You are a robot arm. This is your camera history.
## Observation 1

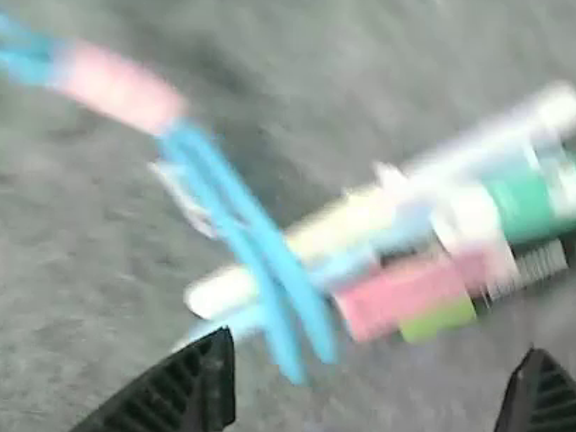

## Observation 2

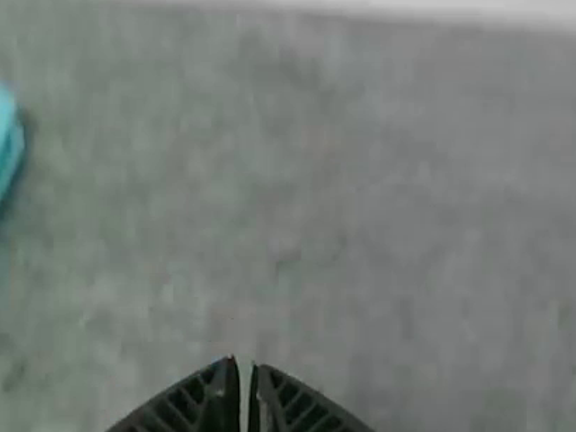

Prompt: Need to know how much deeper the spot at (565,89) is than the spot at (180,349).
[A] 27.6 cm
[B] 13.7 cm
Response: [B]

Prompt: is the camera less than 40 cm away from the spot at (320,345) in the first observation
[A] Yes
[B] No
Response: [A]

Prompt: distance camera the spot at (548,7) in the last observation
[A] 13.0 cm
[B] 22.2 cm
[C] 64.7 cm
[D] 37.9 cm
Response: [D]

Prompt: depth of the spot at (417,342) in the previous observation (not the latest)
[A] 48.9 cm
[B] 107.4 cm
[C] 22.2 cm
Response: [C]

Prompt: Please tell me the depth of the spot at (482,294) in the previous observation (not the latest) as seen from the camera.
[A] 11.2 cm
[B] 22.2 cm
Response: [B]

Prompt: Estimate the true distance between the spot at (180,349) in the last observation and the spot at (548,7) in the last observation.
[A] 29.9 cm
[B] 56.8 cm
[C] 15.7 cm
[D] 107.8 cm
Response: [A]

